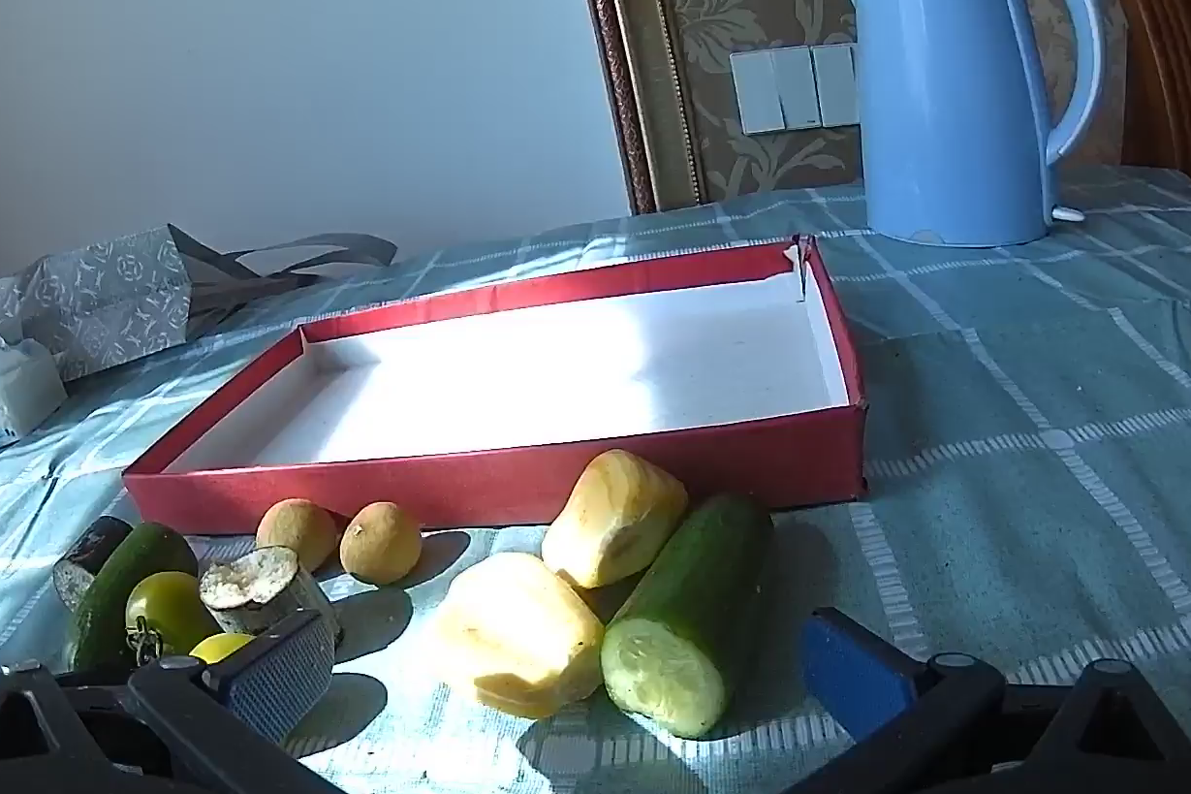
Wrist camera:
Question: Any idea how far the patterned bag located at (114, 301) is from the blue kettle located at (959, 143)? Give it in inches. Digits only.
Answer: 28.8

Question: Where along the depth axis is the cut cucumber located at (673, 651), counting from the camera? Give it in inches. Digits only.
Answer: 6.2

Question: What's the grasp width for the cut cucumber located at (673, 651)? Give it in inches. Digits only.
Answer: 1.1

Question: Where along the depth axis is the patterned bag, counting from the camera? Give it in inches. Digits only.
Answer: 23.5

